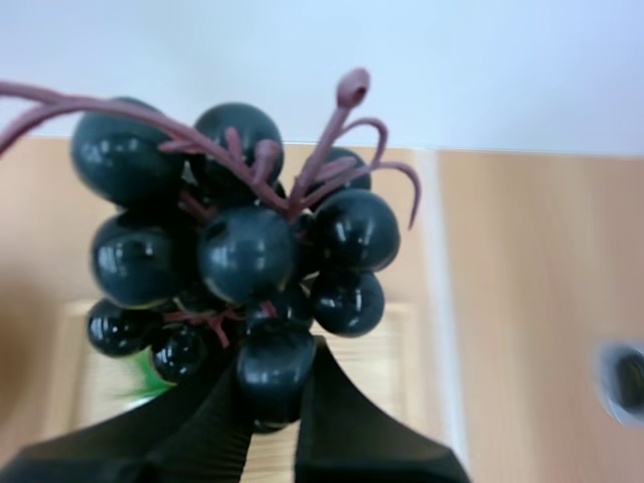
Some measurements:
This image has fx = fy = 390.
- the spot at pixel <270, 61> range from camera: 26.4cm
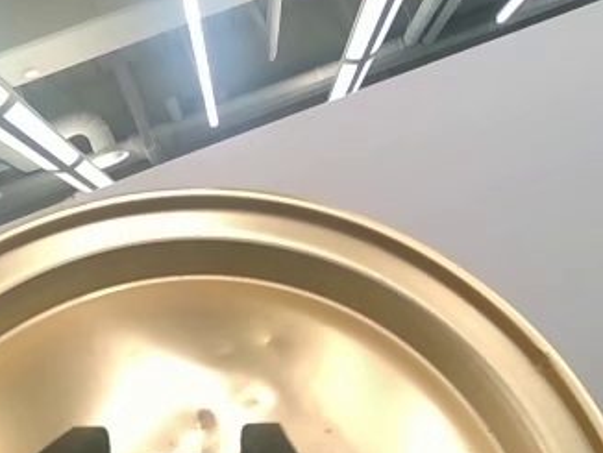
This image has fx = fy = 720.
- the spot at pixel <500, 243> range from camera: 52.5cm
